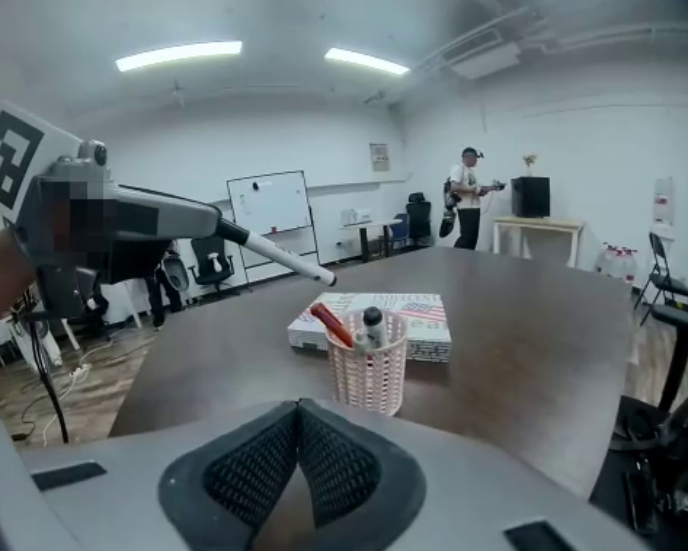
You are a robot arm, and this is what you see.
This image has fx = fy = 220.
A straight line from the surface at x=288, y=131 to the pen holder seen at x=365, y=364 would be 403.9 centimetres long.
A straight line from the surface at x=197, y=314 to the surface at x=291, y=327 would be 38.0 centimetres long.
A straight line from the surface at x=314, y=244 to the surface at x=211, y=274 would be 177.9 centimetres long.
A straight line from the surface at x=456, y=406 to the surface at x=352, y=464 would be 21.4 centimetres long.
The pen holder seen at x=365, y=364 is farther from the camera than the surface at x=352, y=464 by 12.2 centimetres.
